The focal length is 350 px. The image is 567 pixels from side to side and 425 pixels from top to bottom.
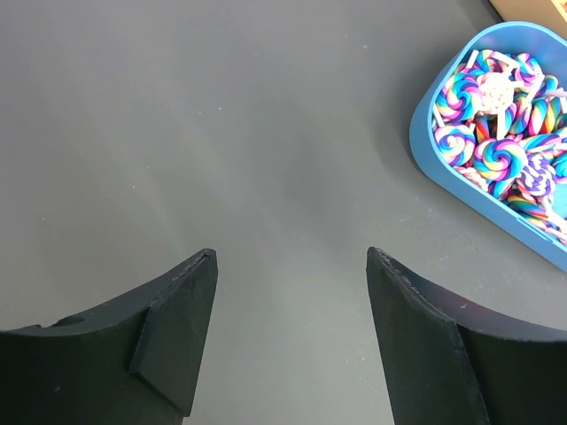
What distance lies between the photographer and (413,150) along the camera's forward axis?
23.2cm

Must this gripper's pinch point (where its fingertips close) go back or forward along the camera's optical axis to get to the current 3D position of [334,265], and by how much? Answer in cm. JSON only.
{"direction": "forward", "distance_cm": 9.6}

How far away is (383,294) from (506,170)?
5.17 inches

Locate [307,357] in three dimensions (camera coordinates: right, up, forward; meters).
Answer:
(0.014, -0.103, 0.246)

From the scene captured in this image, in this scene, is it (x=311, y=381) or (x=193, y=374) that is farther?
(x=311, y=381)

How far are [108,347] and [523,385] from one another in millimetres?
70

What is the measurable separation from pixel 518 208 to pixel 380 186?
0.285 ft

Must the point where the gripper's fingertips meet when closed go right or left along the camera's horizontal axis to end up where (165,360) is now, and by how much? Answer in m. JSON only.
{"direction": "left", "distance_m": 0.033}

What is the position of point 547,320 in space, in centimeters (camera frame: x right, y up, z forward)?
(18.5, -7.6, 24.4)

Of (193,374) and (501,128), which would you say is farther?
(501,128)

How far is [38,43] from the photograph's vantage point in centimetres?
24.5

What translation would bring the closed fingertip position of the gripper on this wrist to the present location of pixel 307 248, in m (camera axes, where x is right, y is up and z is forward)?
(0.013, -0.006, 0.096)

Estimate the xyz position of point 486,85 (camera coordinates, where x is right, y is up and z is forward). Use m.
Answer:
(0.118, 0.076, 0.203)

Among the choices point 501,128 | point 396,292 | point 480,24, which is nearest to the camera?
point 396,292

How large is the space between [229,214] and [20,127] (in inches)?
6.45

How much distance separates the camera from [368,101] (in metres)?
0.243

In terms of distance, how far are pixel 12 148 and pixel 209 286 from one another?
214 mm

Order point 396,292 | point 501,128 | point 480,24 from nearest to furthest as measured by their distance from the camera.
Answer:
point 396,292 → point 501,128 → point 480,24

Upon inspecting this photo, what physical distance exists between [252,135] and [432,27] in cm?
14.9

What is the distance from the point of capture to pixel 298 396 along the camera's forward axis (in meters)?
0.246

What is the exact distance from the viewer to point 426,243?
0.801 ft

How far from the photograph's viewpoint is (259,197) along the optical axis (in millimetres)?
245

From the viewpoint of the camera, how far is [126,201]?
0.246 meters

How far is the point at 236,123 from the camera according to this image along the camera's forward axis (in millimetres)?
244

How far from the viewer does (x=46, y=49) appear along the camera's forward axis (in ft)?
0.805

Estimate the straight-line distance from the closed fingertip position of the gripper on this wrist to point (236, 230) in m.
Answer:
0.103
